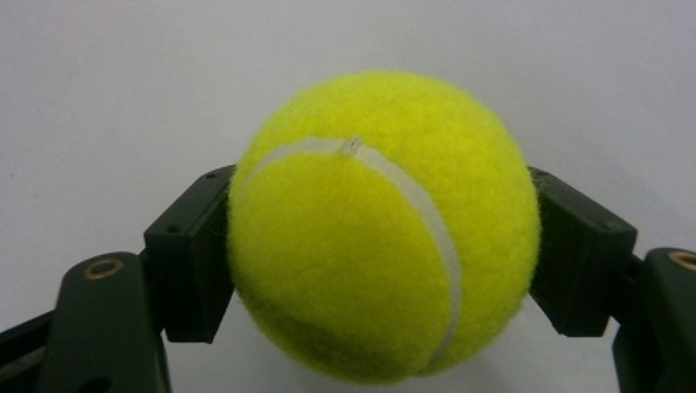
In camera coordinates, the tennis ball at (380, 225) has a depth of 0.061 metres.
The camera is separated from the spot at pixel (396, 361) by 0.068 metres.
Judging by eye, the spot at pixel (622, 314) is 0.071 metres from the camera.
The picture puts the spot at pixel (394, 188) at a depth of 0.060 metres.
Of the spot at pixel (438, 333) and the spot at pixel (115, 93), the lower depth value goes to the spot at pixel (438, 333).
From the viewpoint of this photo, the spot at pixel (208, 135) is 0.167 metres away.
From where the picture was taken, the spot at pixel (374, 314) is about 0.064 metres away.
